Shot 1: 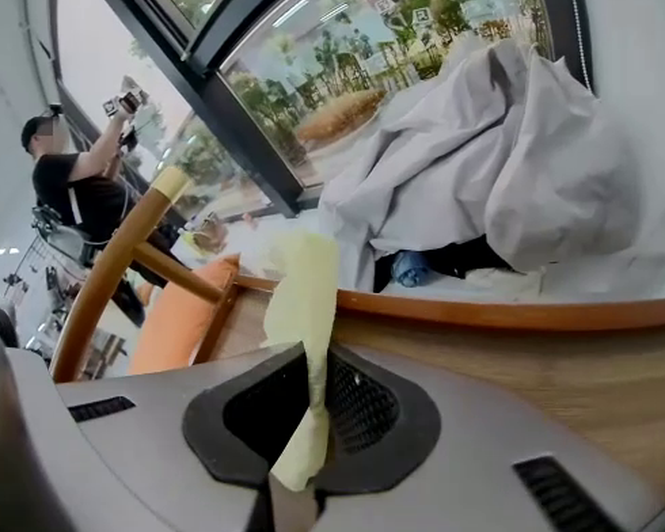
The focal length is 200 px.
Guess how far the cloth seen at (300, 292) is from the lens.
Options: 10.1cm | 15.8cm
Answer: 10.1cm
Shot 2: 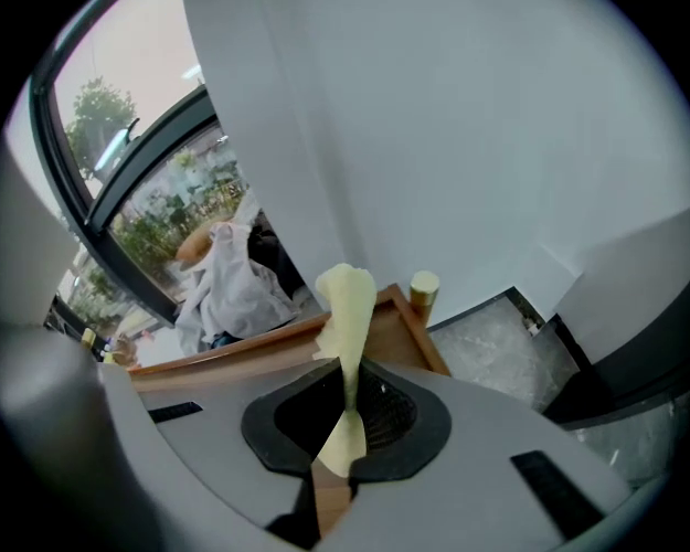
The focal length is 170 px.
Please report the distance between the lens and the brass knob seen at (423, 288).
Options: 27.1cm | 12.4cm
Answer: 12.4cm
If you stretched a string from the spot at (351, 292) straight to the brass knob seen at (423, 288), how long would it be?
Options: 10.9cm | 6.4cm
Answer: 6.4cm
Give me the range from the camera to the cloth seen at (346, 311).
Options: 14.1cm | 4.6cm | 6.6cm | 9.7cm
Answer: 9.7cm
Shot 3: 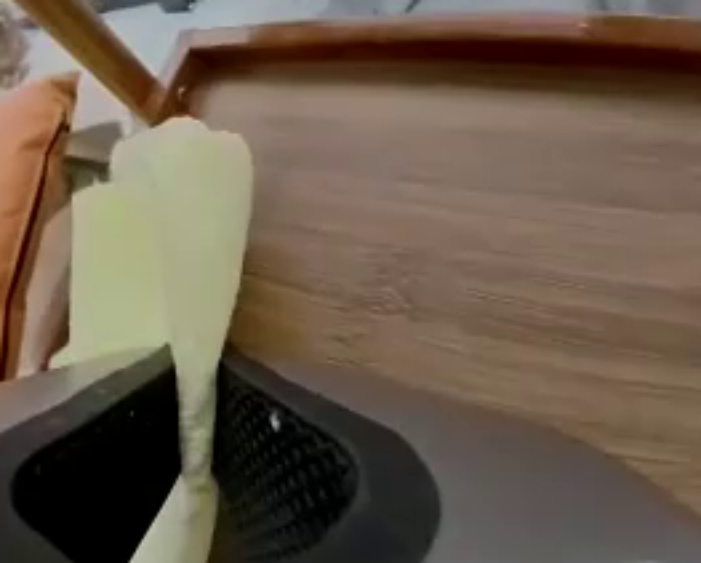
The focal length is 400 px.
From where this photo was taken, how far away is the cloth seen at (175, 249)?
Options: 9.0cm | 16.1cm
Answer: 9.0cm
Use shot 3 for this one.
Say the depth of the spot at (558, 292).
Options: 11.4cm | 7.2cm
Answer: 11.4cm
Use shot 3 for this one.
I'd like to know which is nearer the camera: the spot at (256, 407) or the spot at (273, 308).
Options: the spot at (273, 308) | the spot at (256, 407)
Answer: the spot at (256, 407)
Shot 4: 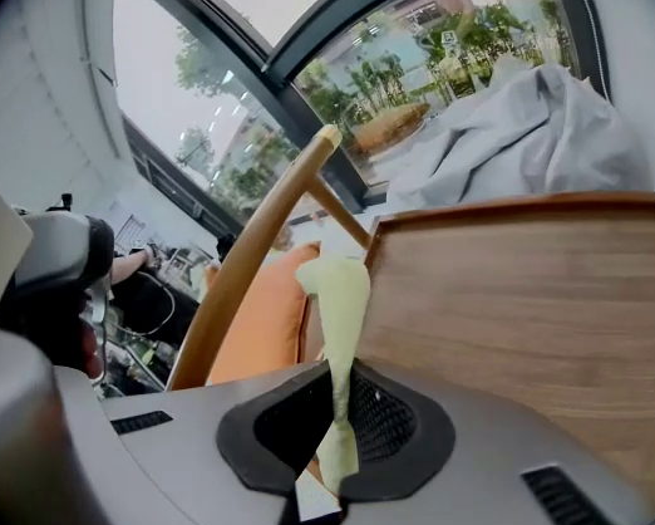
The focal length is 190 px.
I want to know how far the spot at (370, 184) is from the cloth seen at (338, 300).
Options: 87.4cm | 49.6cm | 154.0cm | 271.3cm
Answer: 87.4cm
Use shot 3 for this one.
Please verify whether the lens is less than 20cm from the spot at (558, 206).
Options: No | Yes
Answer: Yes
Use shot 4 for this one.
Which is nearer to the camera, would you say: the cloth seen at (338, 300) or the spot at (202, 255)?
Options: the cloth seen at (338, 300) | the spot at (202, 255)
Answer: the cloth seen at (338, 300)
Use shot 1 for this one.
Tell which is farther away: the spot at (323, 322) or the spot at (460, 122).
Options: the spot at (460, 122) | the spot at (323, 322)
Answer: the spot at (460, 122)
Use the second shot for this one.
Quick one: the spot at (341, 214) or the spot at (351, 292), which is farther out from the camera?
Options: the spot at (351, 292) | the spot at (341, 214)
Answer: the spot at (341, 214)
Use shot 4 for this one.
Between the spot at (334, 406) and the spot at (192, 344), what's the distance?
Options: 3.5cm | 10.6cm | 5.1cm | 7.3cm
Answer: 10.6cm
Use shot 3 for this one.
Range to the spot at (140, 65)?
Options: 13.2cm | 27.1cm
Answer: 13.2cm
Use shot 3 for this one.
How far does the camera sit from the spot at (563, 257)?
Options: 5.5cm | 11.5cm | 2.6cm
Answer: 11.5cm
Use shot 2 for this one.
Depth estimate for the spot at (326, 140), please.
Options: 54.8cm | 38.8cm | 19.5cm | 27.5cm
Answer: 19.5cm
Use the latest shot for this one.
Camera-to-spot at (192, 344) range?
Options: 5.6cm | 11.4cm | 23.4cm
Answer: 11.4cm
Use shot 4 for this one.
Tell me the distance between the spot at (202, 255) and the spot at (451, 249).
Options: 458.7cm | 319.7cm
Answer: 319.7cm
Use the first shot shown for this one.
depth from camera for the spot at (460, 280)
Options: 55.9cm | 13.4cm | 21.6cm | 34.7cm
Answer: 34.7cm
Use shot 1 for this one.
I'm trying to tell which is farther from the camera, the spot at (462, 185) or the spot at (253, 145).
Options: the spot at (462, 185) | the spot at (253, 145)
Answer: the spot at (253, 145)
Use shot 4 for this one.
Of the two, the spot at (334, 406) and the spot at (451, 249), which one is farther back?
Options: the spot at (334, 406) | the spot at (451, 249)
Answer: the spot at (451, 249)
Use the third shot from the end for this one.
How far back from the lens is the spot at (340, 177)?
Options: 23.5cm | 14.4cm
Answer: 23.5cm
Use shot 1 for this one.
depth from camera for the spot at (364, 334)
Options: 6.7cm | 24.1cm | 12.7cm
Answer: 12.7cm
